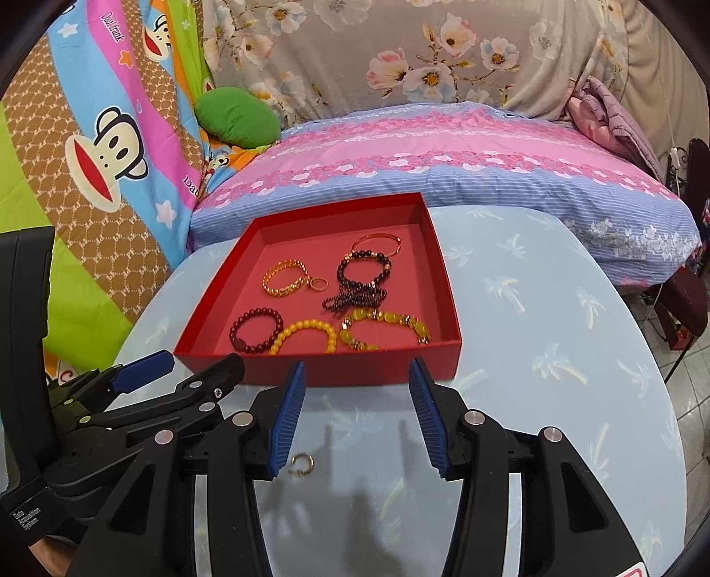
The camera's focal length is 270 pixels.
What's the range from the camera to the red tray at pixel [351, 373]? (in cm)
19.3
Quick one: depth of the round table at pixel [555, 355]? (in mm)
184
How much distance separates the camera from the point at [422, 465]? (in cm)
15.6
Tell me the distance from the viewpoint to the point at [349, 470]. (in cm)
16.3
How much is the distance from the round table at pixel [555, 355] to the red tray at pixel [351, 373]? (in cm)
17.2
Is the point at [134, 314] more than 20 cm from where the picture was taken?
yes
